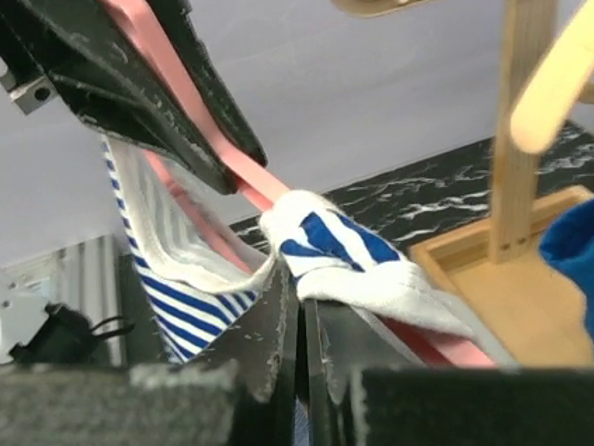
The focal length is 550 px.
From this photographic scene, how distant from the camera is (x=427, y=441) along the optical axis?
0.116ft

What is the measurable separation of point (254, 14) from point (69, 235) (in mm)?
424

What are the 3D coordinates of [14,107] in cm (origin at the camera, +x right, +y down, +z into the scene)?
(-35.9, -14.7, 69.7)

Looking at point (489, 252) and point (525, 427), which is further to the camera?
point (489, 252)

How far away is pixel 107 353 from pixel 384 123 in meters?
0.525

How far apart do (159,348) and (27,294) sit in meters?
0.201

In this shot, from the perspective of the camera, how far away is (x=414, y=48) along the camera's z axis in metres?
0.810

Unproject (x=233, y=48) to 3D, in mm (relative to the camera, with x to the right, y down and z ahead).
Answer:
(-85, -234, 732)

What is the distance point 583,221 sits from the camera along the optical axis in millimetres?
312

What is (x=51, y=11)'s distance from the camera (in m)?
0.156

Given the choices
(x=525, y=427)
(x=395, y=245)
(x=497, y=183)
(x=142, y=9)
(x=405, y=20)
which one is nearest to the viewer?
(x=525, y=427)

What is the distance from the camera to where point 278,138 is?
83.3 centimetres

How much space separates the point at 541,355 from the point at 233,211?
0.469 m

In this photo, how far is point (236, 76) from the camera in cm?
75.7

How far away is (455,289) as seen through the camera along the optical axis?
592 mm

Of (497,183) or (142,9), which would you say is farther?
(497,183)

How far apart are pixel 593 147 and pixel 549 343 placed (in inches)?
15.24

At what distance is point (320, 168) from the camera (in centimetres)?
88.6

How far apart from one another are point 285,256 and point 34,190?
735 millimetres

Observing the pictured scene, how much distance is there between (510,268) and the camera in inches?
25.56

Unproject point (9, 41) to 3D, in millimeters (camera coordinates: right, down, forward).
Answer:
(-99, -62, 188)

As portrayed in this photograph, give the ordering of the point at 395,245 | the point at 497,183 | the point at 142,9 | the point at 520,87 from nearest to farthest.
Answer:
the point at 142,9 < the point at 520,87 < the point at 497,183 < the point at 395,245

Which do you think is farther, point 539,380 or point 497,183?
point 497,183
